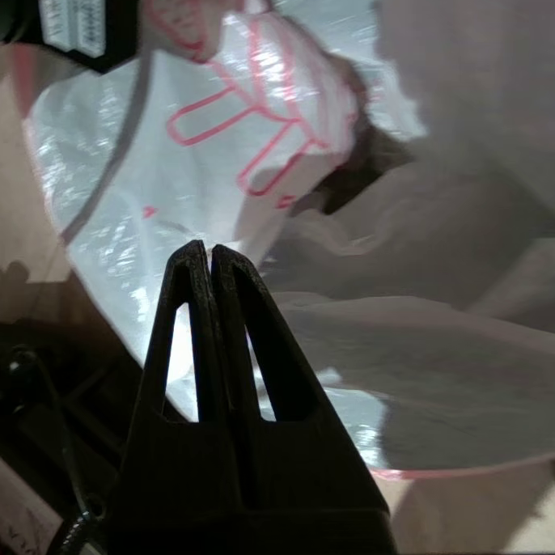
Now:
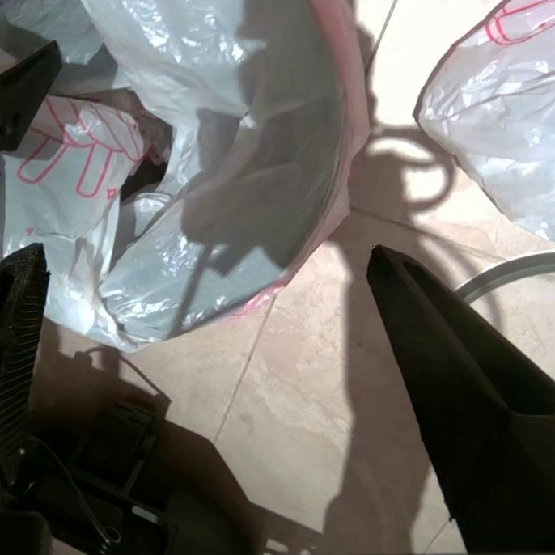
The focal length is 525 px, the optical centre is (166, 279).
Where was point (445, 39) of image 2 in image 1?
out of view
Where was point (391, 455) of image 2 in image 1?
[473, 507]
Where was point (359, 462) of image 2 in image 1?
[427, 501]
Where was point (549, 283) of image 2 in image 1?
out of view
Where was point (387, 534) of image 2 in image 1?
out of view
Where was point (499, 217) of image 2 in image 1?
out of view
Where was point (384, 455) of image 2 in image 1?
[464, 503]
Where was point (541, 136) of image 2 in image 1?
out of view
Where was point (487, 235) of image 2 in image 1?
out of view
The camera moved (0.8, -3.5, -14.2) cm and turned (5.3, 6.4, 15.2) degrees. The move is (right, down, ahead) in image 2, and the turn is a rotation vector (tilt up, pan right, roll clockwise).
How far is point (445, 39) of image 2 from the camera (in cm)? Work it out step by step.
Same point in image 1: out of view, so can't triangulate
Estimated depth ~ 45.7 cm
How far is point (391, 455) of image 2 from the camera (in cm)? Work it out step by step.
Same point in image 1: (473, 507)
Lens distortion: small
With the camera's turn undone = (473, 507) rotated by (-5.3, -6.4, -15.2) degrees = (462, 470)
Parallax in x = 462 - 391 = 71 px
Pixels from centre = 462 - 166 = 296 px
Depth = (focal length * move right - pixels from centre * move ahead) / parallax = (525 * 0.8 - 296 * (-14.2)) / 71 = (420 - (-4203.2)) / 71 = 4623.2 / 71 = 65.1 cm
